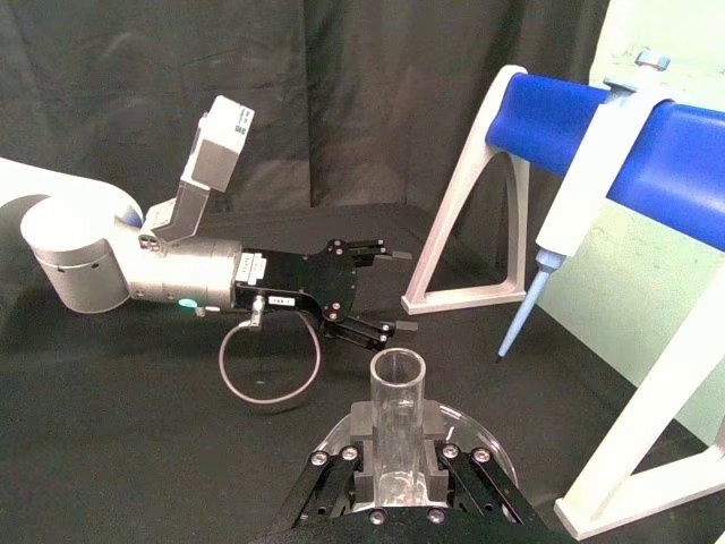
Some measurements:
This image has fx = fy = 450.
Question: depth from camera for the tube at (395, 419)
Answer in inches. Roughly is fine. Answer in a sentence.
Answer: The tube at (395, 419) sits 5 inches from the camera.

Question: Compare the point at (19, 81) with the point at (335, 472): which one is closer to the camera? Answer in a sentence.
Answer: Of the point at (19, 81) and the point at (335, 472), the shallower in depth is the point at (335, 472).

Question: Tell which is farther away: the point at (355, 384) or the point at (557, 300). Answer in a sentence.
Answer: Checking the point at (355, 384) against the point at (557, 300), the farther from the camera turns out to be the point at (557, 300).

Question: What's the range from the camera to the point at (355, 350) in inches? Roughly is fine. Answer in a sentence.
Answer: The point at (355, 350) has a depth from the camera of 18 inches.

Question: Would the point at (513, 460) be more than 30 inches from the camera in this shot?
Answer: No.

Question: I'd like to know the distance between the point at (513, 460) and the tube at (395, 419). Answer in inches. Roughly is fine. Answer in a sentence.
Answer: Going straight from the point at (513, 460) to the tube at (395, 419) covers 11 inches.

